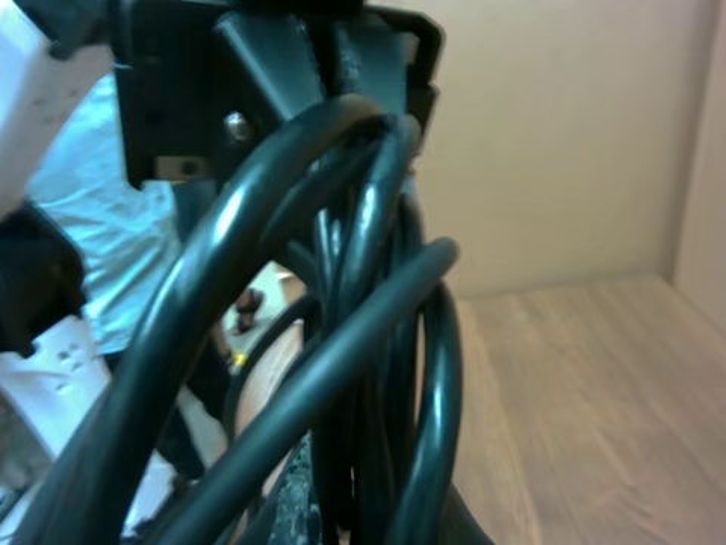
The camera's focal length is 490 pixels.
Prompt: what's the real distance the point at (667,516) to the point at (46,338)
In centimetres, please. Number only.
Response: 62.2

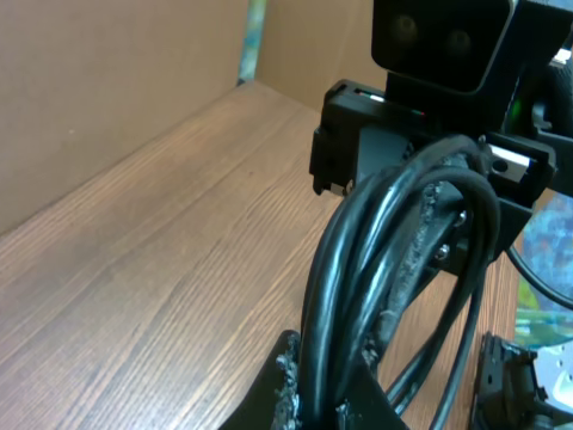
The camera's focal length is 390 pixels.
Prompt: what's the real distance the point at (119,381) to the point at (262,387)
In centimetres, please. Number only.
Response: 52.8

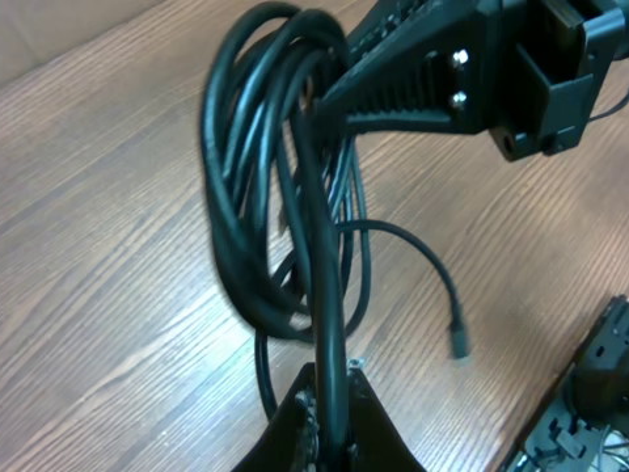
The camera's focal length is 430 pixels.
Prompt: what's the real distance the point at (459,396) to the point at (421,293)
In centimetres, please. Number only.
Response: 12.7

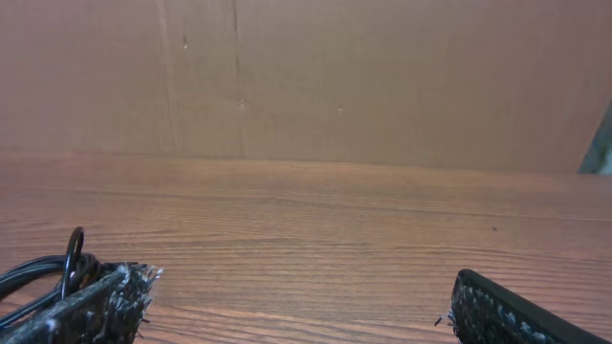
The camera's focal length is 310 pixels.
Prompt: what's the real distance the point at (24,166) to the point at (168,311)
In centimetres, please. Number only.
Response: 53.7

